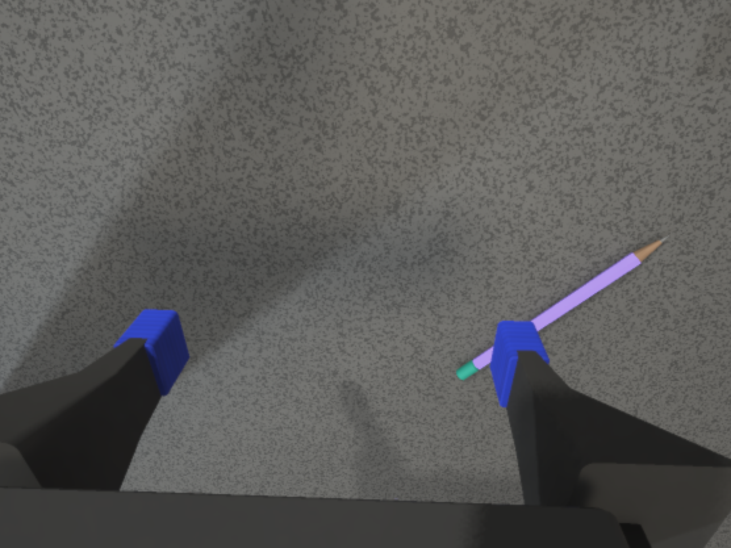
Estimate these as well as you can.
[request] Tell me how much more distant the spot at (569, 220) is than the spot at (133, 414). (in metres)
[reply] 0.092
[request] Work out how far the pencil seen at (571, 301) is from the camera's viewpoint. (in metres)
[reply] 0.227
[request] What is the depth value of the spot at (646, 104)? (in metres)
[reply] 0.181
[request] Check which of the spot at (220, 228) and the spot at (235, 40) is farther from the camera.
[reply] spot at (220, 228)
